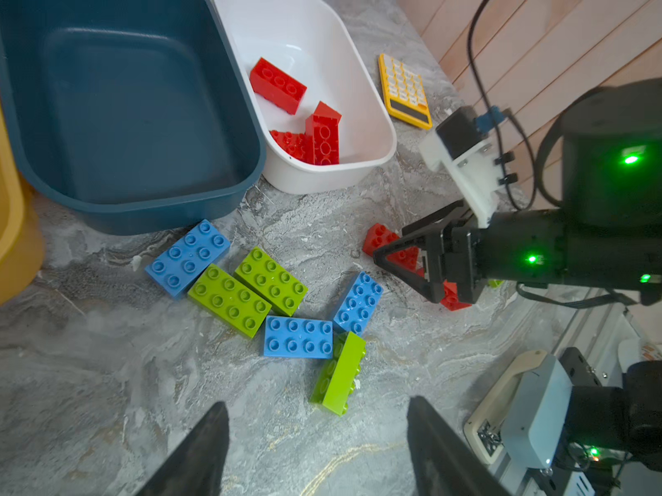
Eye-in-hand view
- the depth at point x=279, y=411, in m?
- 0.23 meters
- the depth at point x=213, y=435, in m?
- 0.08 meters
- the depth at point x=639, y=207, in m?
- 0.17 meters
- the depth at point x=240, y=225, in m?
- 0.28 meters
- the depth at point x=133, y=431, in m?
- 0.19 meters
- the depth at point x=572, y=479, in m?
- 0.34 meters
